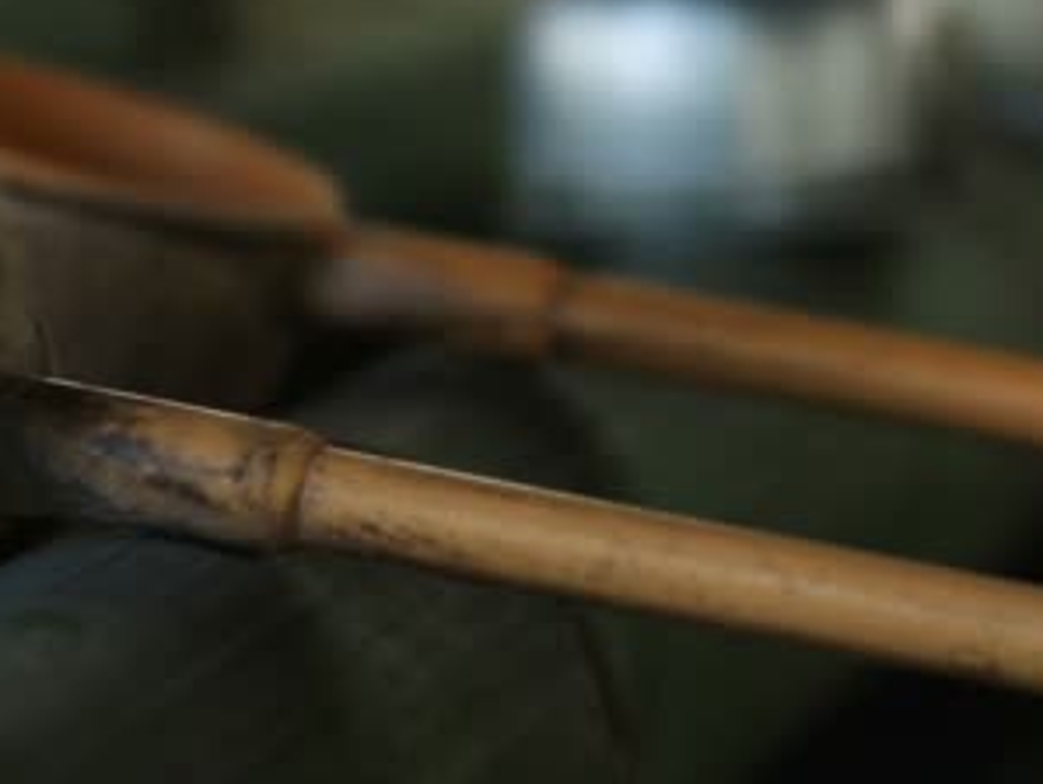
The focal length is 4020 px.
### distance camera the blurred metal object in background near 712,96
80.5 cm

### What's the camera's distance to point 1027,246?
88.8 cm

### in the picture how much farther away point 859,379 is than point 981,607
12.1 cm

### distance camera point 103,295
63.7 cm

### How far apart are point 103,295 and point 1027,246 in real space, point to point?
31.4 cm

